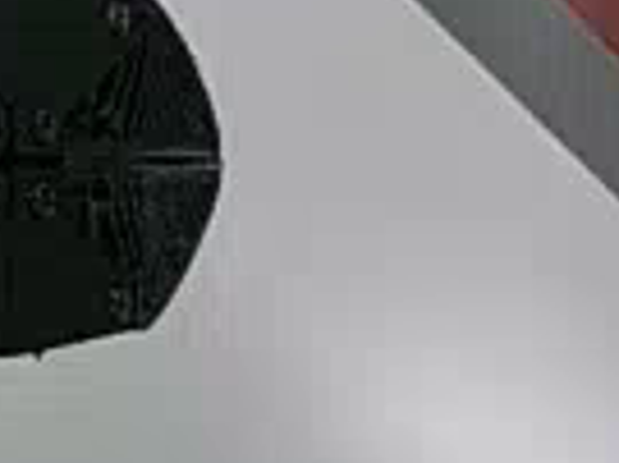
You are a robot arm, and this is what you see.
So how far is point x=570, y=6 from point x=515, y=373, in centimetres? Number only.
192.3
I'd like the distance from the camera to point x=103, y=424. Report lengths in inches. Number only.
16.9
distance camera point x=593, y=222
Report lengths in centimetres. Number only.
64.7
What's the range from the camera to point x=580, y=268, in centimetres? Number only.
62.4
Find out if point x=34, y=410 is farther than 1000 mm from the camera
nope
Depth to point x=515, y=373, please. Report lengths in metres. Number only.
0.561
